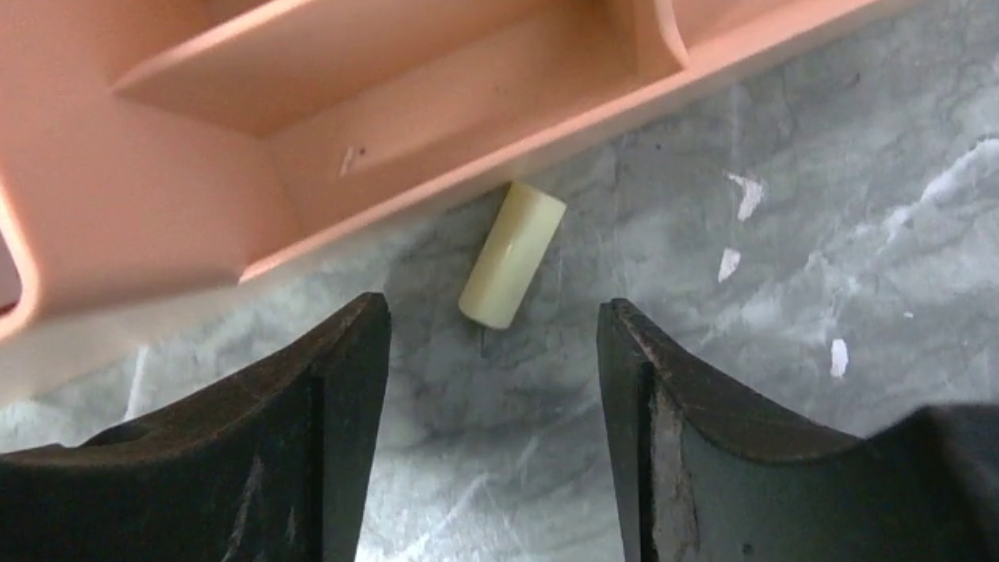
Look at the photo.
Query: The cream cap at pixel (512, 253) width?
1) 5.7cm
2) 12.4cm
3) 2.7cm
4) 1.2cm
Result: 4)
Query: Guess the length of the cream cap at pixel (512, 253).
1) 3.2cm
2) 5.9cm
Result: 1)
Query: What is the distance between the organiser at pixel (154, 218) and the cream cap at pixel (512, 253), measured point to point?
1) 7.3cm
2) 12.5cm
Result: 1)
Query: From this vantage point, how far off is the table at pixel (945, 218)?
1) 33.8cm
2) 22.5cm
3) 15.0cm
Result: 3)
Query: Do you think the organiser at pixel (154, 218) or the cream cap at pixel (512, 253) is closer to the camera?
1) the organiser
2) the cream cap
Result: 1)
